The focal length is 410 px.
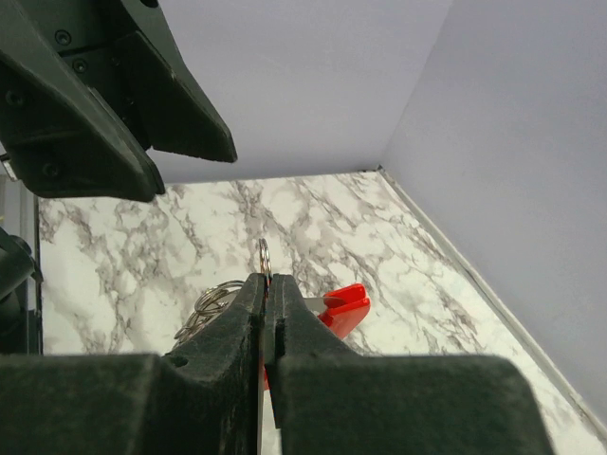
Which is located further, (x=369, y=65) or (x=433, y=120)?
(x=433, y=120)

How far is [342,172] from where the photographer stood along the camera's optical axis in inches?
39.54

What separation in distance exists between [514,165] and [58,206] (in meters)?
0.78

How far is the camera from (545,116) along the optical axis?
0.67 metres

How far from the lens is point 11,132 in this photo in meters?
0.15

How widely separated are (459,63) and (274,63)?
0.36 m

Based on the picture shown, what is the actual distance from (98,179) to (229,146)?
2.00 inches

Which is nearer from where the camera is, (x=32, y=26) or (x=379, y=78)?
(x=32, y=26)

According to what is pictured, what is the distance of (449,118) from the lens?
2.765 ft

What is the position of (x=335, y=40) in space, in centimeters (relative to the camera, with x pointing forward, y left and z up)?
(74.5, -5.7, 33.8)

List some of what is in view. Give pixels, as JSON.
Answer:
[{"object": "thin wire ring", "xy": [263, 254]}]

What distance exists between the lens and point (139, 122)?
0.19m

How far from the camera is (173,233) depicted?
2.212 ft

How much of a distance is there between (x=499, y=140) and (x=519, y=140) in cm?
3.9

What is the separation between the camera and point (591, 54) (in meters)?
0.61

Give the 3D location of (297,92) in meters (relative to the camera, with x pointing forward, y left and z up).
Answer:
(0.789, 0.013, 0.259)

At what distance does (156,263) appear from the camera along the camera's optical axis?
0.62 m

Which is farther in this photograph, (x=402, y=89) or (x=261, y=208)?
(x=402, y=89)
